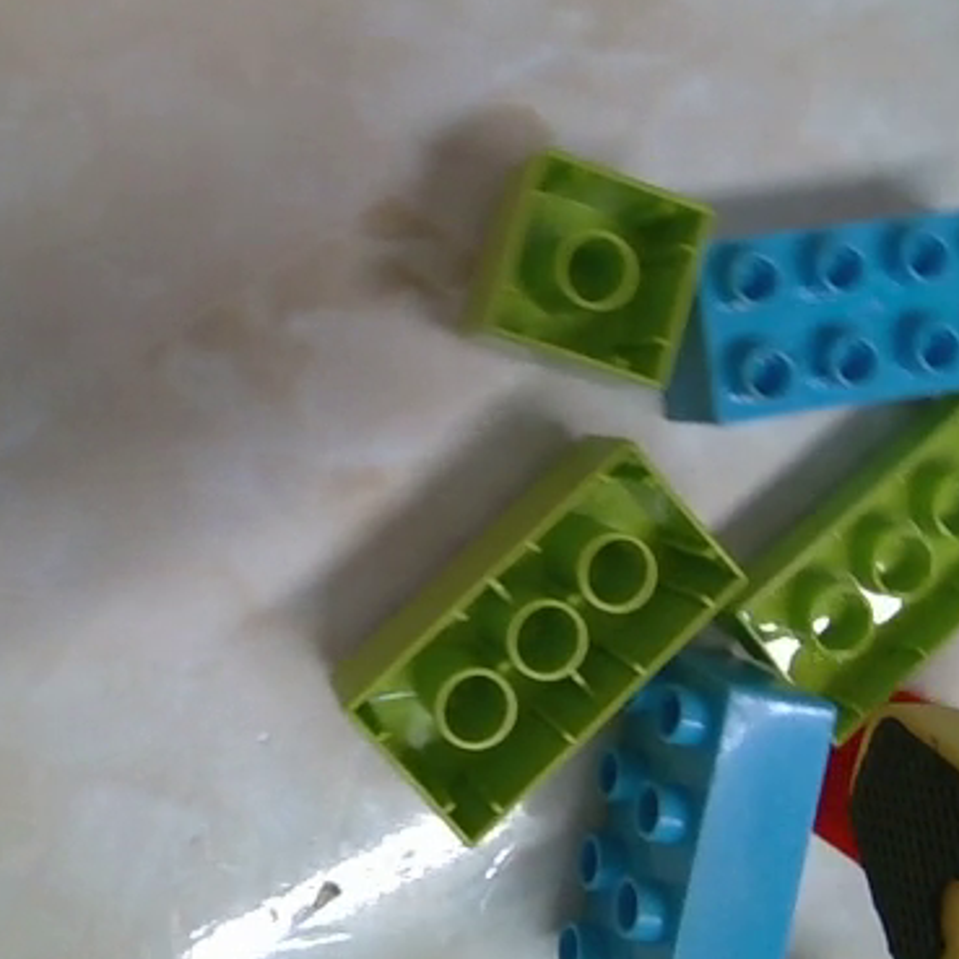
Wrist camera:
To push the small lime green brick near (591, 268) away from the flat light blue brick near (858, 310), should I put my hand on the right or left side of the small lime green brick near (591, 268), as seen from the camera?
right
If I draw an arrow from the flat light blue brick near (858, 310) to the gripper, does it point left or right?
left
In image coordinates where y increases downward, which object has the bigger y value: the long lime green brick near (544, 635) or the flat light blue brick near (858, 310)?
the long lime green brick
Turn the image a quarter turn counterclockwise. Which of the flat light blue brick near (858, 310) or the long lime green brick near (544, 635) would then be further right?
the long lime green brick
